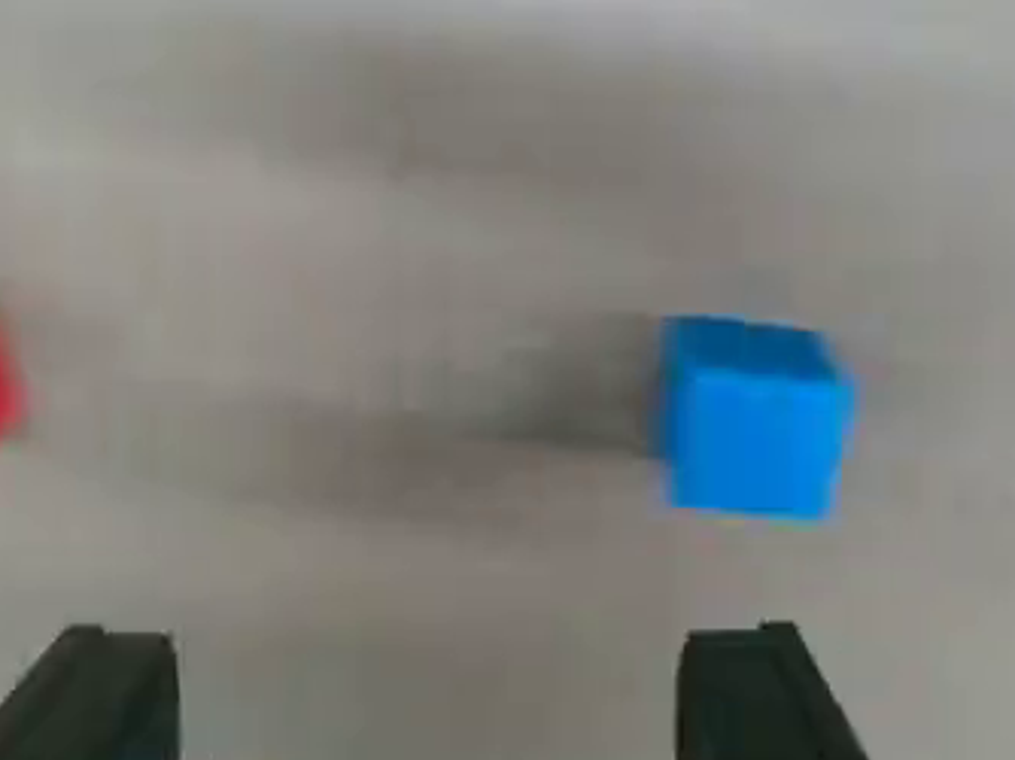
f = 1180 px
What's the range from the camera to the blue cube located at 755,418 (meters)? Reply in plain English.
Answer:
Looks like 0.253 metres.
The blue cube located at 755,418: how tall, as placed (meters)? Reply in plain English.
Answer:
I'd say 0.041 metres.
